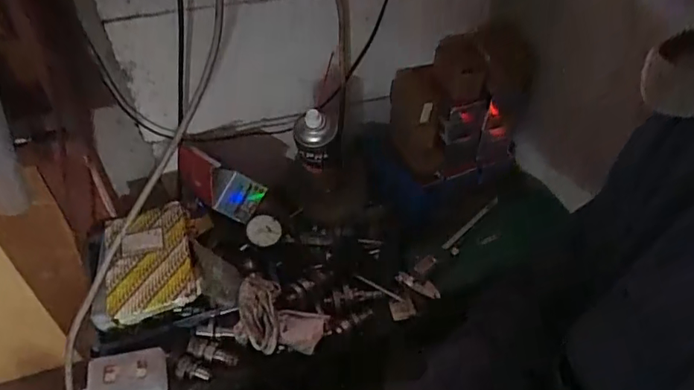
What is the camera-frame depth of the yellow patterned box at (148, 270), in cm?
70.9
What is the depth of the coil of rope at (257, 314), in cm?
70.2
